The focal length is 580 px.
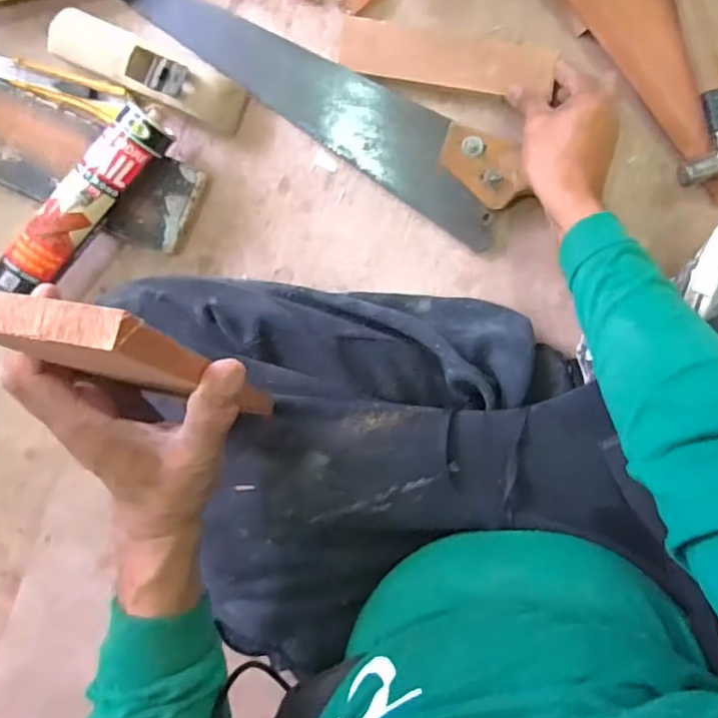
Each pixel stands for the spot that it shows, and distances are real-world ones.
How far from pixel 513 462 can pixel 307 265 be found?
0.273 meters

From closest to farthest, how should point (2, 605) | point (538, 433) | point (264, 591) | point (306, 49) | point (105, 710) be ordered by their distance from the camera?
1. point (105, 710)
2. point (538, 433)
3. point (264, 591)
4. point (306, 49)
5. point (2, 605)

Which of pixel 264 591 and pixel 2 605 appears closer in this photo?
pixel 264 591

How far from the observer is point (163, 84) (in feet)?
1.746

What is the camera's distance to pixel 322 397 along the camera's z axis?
0.461m

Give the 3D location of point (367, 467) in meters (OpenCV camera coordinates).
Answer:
(0.010, 0.079, 0.450)

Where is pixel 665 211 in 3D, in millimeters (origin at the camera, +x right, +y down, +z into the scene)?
(302, -146, 523)

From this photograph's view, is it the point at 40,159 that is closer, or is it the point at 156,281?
the point at 156,281

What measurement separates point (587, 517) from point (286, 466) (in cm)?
22.6

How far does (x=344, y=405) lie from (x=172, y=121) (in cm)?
31.8

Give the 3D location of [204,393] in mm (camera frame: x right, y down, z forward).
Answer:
(-74, 15, 308)

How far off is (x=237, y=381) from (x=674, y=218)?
17.63 inches

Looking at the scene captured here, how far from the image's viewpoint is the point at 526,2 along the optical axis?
0.510m

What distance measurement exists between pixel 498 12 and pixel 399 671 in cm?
54.9

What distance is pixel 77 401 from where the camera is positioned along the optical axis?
0.323m

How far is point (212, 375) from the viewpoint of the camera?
305 mm

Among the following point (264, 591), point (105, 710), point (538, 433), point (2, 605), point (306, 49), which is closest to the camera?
point (105, 710)

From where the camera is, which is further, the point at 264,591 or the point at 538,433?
the point at 264,591

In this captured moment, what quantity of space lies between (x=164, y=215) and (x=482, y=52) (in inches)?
13.01

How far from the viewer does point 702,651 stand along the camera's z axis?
1.166 feet

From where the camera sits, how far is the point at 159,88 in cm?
53.4

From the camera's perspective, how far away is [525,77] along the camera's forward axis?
500 mm

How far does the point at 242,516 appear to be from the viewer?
459 mm
